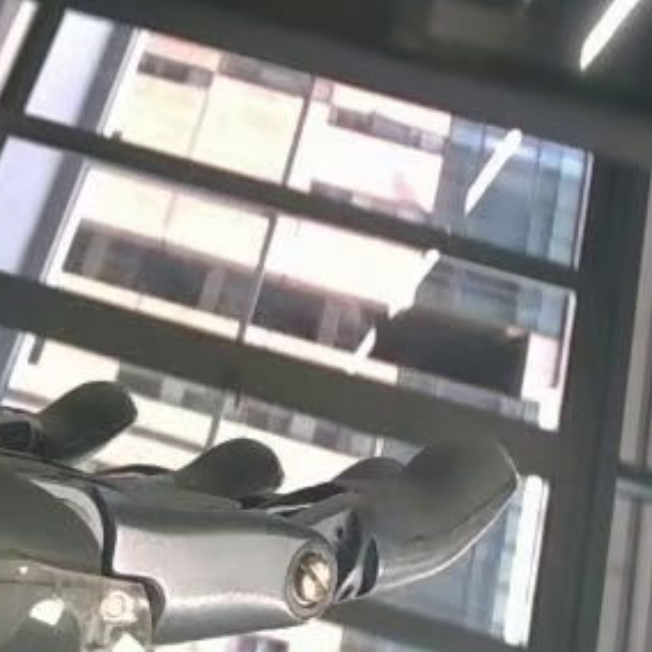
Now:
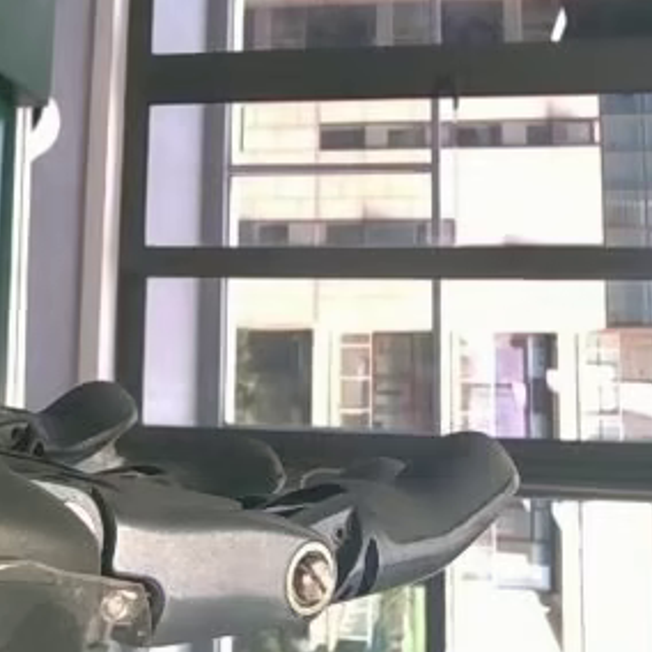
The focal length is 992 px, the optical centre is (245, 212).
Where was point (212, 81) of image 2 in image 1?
[13, 298]
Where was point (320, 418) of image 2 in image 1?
out of view
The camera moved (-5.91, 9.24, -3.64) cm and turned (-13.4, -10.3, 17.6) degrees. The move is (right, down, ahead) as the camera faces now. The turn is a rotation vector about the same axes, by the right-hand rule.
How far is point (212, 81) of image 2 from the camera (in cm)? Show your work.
Match in image 1: (13, 298)
Lens distortion: small
Without the rotation = (13, 298) rotated by (13.4, 10.3, -17.6) degrees = (194, 106)
Disparity in y = 106 - 81 = 25 px
Pixels from centre = 106 - 212 = -106 px
Depth = (focal length * move down - pixels from centre * move ahead) / disparity = (992 * 9.24 - (-106) * (-3.64)) / 25 = (9166.08 - 385.84) / 25 = 8780.24 / 25 = 351.2 cm
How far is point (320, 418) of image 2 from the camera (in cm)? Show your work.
Match in image 1: out of view, so can't triangulate
Estimated depth ≈ 327.1 cm
